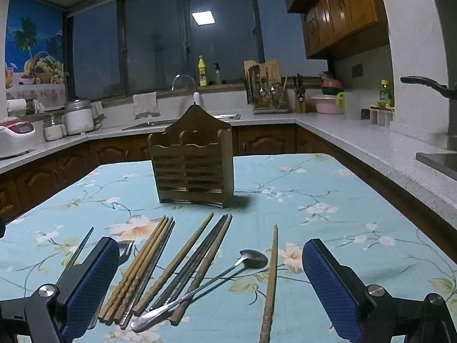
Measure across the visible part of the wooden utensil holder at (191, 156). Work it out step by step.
Actual size ≈ 18.7 cm
Opposite edges: (188, 108), (193, 202)
Size in pixels = √((193 − 188)² + (202 − 108)²) = 94 px
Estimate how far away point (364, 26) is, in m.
0.78
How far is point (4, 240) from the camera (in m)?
0.33
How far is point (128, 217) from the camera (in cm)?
42.7
